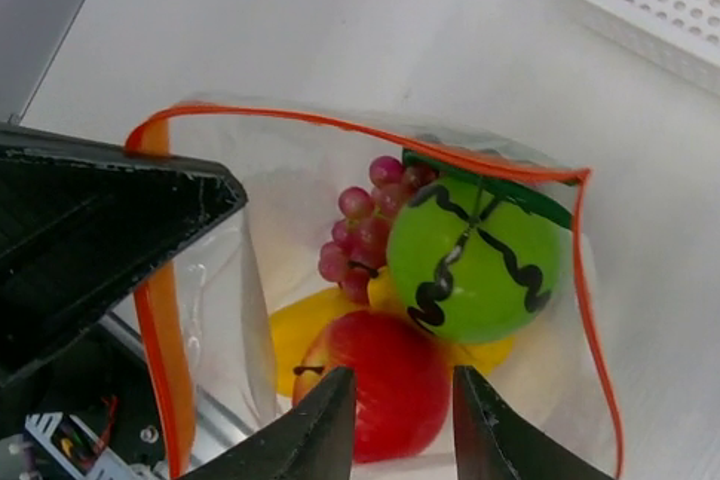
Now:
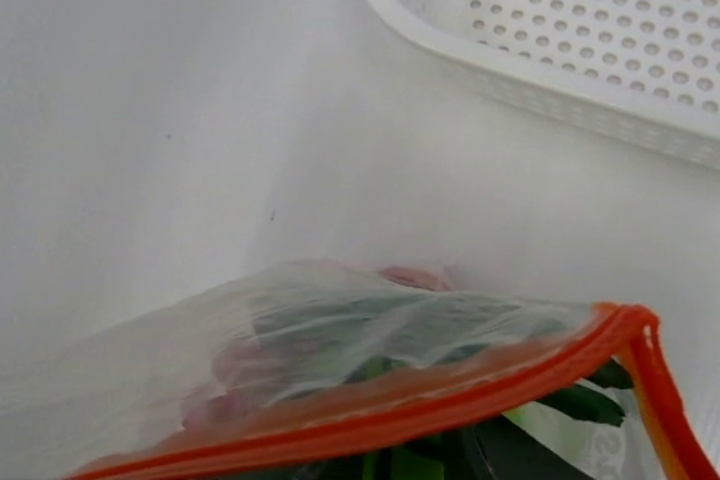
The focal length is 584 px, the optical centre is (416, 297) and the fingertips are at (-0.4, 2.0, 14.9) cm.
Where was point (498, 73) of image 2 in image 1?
[605, 11]
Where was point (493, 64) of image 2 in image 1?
[603, 3]
